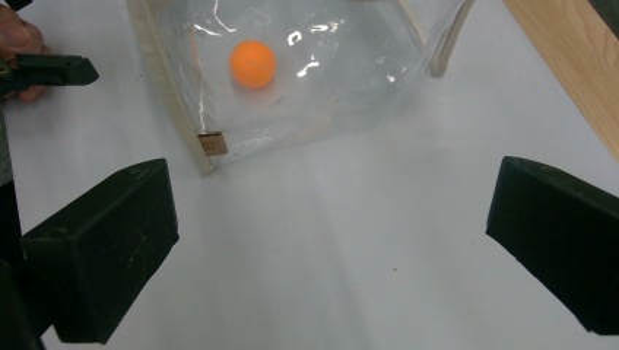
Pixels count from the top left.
Please compare the point at (459, 96) and the point at (146, 25) and say which is nearer to the camera.
A) the point at (146, 25)
B) the point at (459, 96)
A
Need depth of the point at (168, 92) from the camera.
A) 112 mm
B) 174 mm
C) 72 mm
D) 268 mm
B
Please compare the point at (413, 228) and the point at (573, 95) and say which is nearer to the camera.
A) the point at (573, 95)
B) the point at (413, 228)
B
How much distance separates the camera from the point at (448, 67)?
A) 294 mm
B) 600 mm
A
